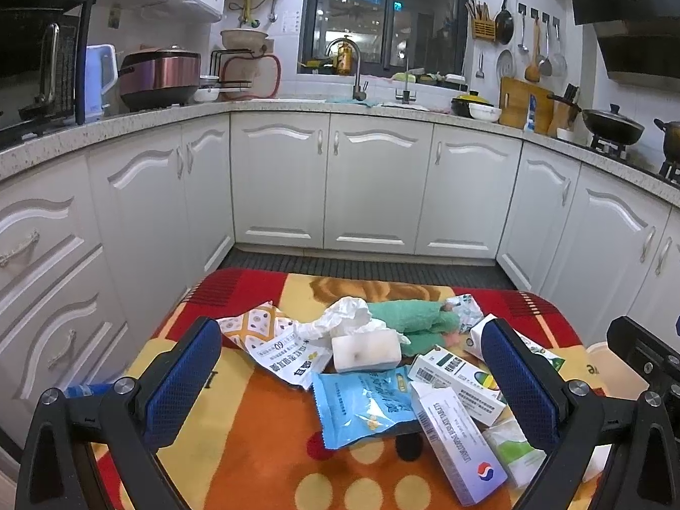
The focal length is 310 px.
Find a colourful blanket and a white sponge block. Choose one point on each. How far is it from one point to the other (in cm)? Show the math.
Colourful blanket: at (250, 463), depth ~ 20.1 cm
White sponge block: at (376, 349), depth ~ 24.4 cm
Difference across the image ~ 14.5 cm
Depth difference = 24.4 - 20.1 = 4.3 cm
Total distance = sqrt(difference across the image**2 + depth difference**2) = sqrt(14.5**2 + 4.3**2) = 15.1 cm
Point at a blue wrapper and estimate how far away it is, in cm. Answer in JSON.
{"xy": [356, 404], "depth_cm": 22.5}
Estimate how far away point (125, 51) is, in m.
0.884
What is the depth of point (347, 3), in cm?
159.8
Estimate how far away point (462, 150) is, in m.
1.332
